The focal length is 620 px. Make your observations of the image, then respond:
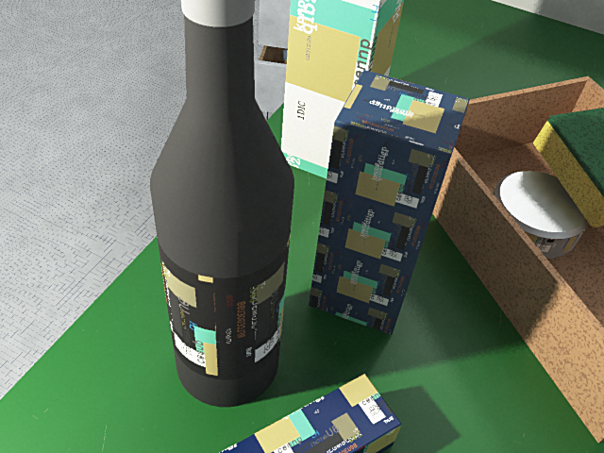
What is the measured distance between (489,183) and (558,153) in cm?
7.7

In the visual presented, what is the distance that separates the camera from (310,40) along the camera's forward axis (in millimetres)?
512

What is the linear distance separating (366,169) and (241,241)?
0.11 meters

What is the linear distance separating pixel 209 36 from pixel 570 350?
1.138ft

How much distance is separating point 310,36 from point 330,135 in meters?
0.10

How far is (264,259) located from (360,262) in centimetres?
12.9

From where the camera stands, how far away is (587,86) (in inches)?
24.74

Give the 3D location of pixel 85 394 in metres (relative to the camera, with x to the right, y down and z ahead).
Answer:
(-0.153, 0.119, 0.442)

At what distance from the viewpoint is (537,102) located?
62.1cm

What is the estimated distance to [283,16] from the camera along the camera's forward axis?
1.35 meters

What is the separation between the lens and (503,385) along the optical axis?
471mm

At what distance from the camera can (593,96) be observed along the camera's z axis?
62.5 cm

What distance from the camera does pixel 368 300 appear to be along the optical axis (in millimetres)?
473

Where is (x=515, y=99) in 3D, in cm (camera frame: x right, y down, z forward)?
(20.8, -12.3, 60.5)

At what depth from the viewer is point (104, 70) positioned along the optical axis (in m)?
2.29

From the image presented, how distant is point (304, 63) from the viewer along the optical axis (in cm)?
53.0

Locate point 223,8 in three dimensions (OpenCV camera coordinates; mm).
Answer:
(-31, -85, 244)

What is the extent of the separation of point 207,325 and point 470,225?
267 millimetres
